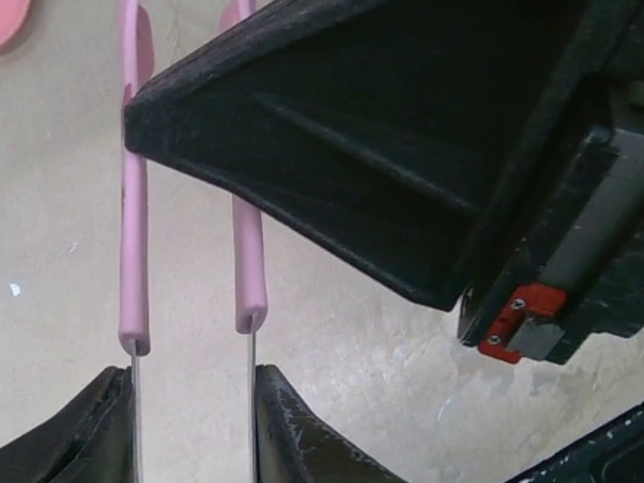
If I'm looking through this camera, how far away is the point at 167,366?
~0.330 metres.

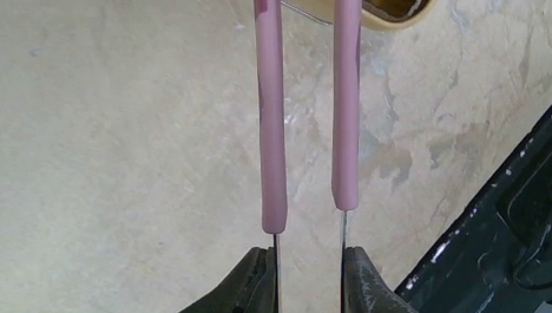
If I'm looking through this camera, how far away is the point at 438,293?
~0.311 metres.

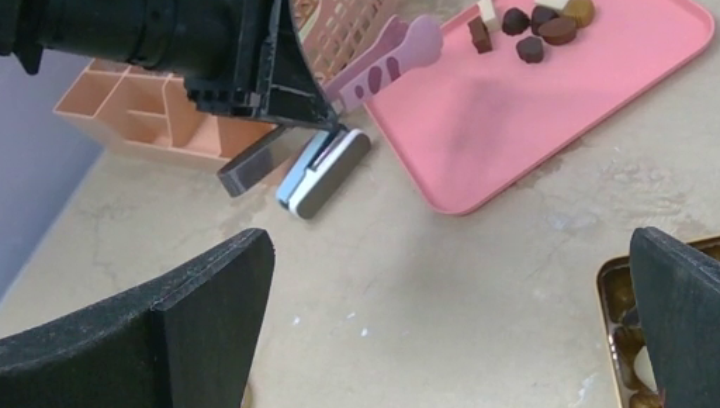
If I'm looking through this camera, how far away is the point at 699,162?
~0.445 metres.

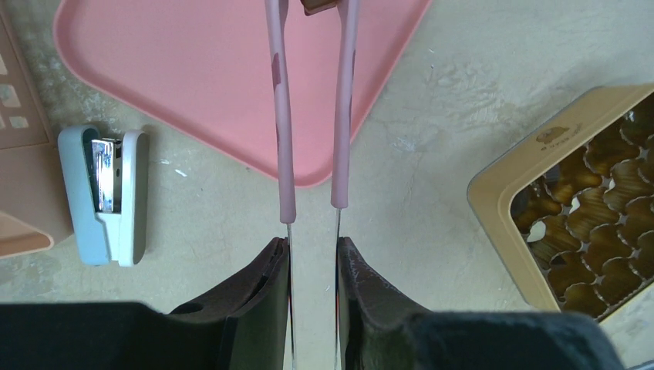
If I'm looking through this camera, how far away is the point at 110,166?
~0.233 metres.

